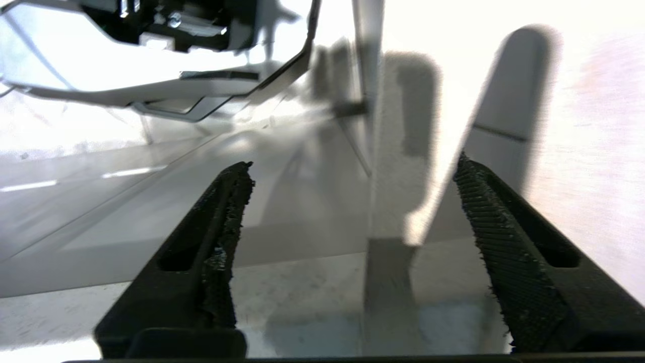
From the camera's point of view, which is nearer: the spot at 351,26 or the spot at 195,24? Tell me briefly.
The spot at 195,24.

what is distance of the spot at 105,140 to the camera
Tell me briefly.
It's about 86.4 centimeters away.

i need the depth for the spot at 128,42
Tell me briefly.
62.1 centimeters.

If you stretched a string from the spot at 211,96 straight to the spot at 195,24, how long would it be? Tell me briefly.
Just about 14.6 centimeters.

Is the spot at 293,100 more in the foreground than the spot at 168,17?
No.

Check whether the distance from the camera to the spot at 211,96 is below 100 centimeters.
Yes.

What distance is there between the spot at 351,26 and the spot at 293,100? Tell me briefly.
About 24.1 centimeters, straight-line.

